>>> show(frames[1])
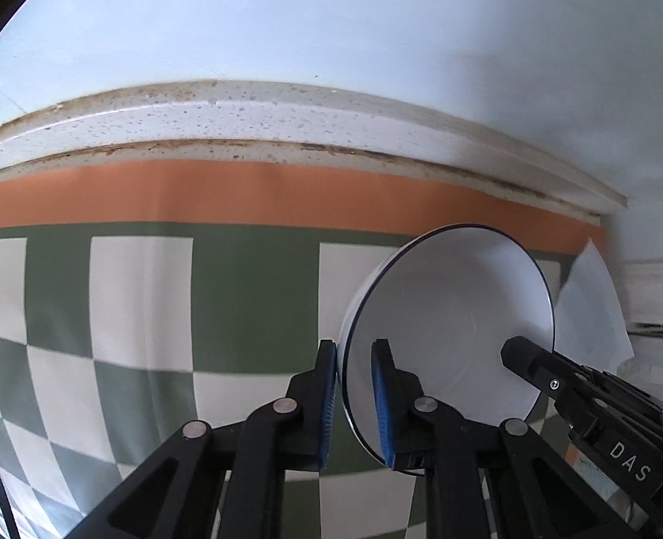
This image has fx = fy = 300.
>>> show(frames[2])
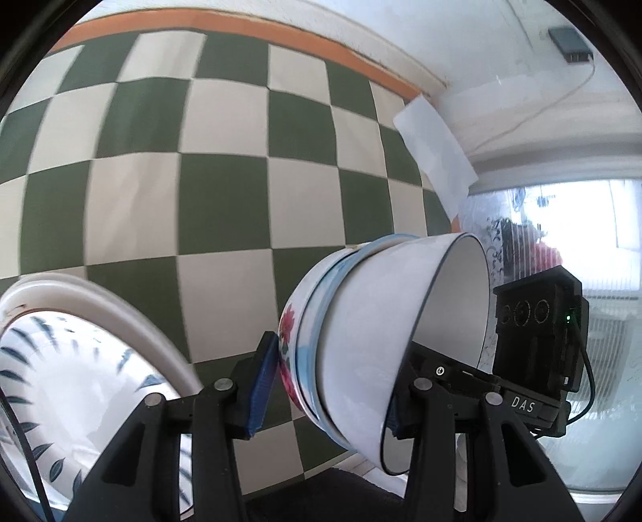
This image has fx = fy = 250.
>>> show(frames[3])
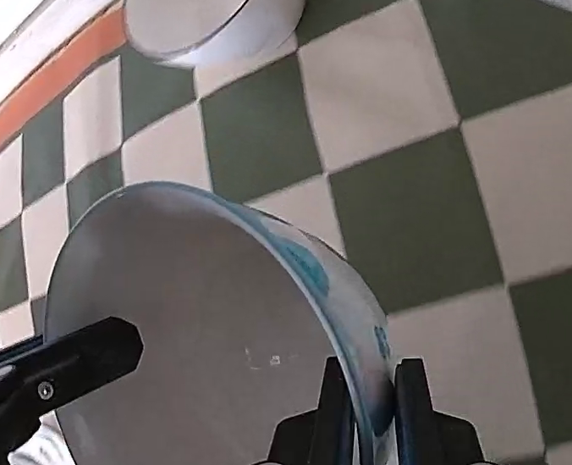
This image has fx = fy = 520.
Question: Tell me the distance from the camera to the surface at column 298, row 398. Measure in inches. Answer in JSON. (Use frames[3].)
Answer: {"estimate_in": 5.9}

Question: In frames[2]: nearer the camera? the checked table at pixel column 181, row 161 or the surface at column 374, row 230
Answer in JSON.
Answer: {"estimate": "checked table at pixel column 181, row 161"}

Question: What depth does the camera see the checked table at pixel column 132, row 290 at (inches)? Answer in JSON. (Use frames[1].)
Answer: {"estimate_in": 5.8}

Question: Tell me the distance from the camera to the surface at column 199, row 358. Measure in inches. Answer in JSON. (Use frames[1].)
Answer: {"estimate_in": 6.1}

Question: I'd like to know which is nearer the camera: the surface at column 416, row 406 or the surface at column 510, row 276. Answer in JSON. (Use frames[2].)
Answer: {"estimate": "surface at column 416, row 406"}

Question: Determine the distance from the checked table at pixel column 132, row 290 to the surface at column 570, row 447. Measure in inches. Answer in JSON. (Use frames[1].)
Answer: {"estimate_in": 18.9}

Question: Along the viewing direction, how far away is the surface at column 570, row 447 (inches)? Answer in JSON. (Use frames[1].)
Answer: {"estimate_in": 9.1}

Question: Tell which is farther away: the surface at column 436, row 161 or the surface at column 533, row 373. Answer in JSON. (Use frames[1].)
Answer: {"estimate": "surface at column 436, row 161"}

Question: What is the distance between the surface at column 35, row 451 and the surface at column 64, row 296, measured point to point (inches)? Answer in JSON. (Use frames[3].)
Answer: {"estimate_in": 9.8}

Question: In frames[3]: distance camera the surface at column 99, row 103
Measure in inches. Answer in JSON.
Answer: {"estimate_in": 14.3}

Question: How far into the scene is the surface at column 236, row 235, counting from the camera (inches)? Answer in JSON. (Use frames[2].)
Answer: {"estimate_in": 7.1}

